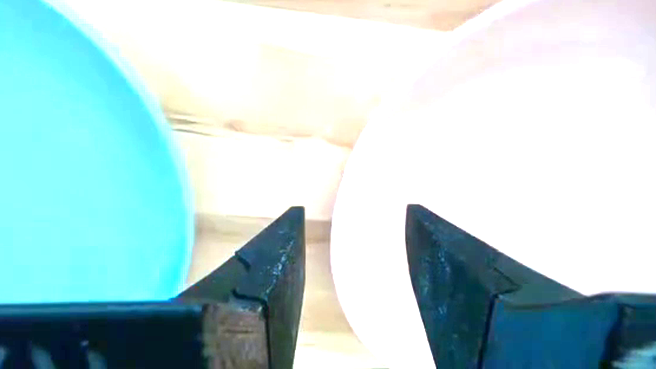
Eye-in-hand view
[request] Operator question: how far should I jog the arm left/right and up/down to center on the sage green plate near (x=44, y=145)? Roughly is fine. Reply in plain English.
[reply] About 0.12 m to the left and 0.01 m up.
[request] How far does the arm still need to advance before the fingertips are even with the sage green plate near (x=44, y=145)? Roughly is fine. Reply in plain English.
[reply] Approximately 0.04 m.
